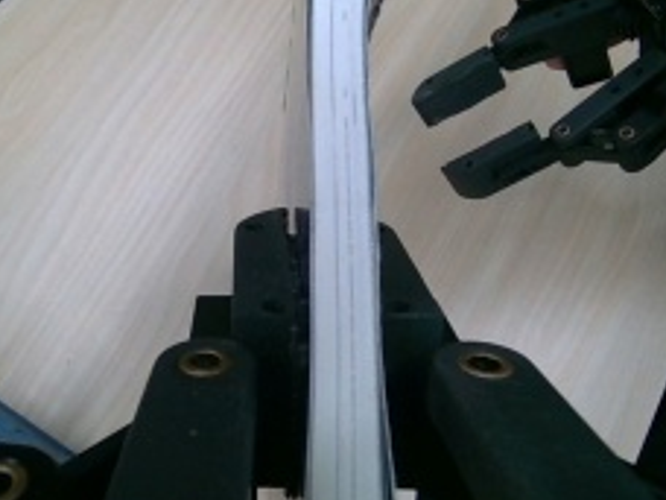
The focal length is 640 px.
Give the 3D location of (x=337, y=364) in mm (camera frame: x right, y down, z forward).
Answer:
(0, 12, 70)

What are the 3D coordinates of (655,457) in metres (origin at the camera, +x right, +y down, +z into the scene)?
(0.186, 0.121, 0.395)

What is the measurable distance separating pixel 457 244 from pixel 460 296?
0.105 feet

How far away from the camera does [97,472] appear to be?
0.07 meters

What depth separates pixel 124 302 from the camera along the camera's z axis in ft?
1.20

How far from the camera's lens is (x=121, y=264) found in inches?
14.62

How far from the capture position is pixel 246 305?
0.08 m

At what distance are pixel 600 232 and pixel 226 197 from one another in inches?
8.83

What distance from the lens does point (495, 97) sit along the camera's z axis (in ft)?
1.38

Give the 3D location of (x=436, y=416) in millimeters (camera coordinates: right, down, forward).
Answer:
(12, 19, 75)

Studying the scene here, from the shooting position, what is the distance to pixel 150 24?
427 mm

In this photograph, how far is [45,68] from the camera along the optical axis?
411 millimetres

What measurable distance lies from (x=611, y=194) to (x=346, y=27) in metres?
0.36

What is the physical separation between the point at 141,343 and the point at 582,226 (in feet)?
0.88

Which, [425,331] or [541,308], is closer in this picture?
[425,331]

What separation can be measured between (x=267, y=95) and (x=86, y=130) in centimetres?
12.1

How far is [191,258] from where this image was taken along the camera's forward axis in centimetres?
37.5

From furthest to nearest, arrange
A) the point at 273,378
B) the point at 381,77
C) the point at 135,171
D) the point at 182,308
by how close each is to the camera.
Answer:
the point at 381,77, the point at 135,171, the point at 182,308, the point at 273,378

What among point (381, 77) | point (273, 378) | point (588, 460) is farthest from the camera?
point (381, 77)

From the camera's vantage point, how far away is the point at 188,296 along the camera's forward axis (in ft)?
1.21

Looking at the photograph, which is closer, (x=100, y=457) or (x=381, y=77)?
(x=100, y=457)

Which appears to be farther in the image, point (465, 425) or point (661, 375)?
point (661, 375)

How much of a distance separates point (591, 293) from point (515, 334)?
5.2 centimetres
